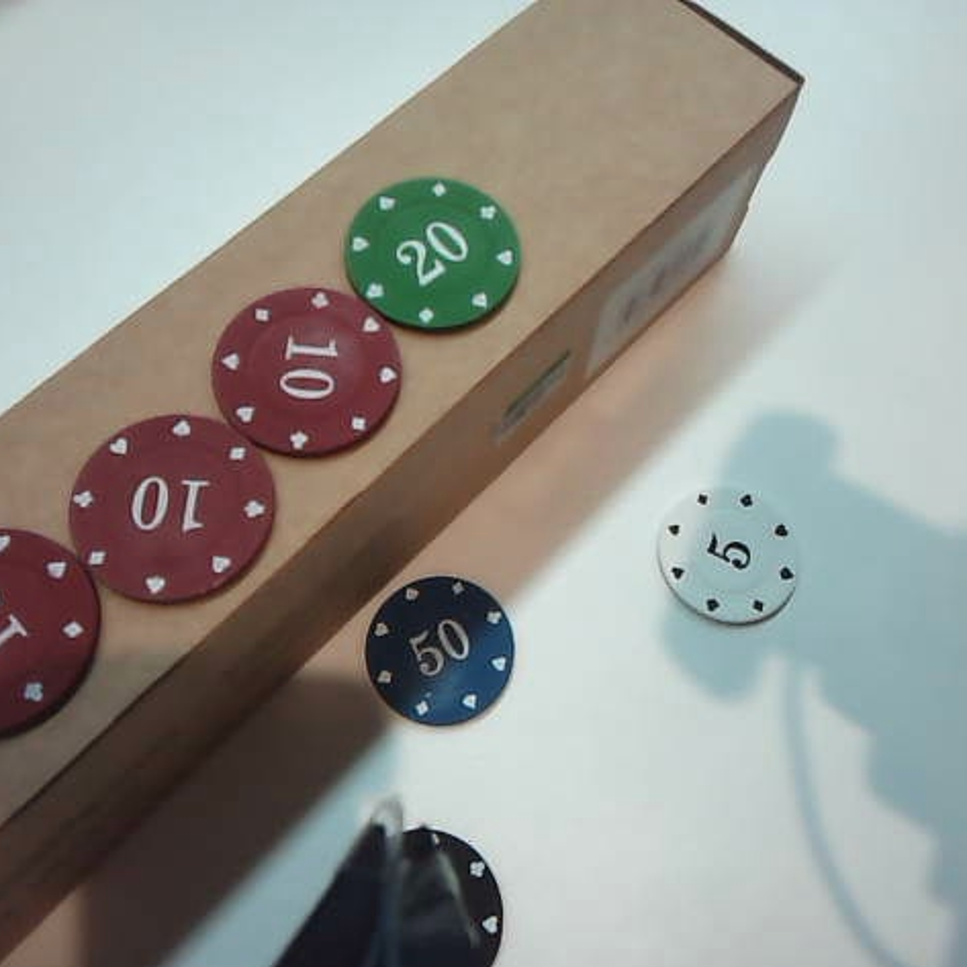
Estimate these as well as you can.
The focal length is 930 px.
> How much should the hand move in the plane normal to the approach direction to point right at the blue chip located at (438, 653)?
left 0.4 centimeters, down 7.3 centimeters
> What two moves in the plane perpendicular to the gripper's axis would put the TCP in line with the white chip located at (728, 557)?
right 7.4 centimeters, down 5.9 centimeters
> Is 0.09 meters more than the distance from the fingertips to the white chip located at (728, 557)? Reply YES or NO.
NO
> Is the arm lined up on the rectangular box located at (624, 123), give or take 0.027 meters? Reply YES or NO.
NO
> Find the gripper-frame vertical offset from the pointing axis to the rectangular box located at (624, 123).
up 4.9 centimeters
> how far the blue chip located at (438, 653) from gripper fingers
~14.5 centimeters
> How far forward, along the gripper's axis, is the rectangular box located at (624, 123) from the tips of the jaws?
~17.1 centimeters
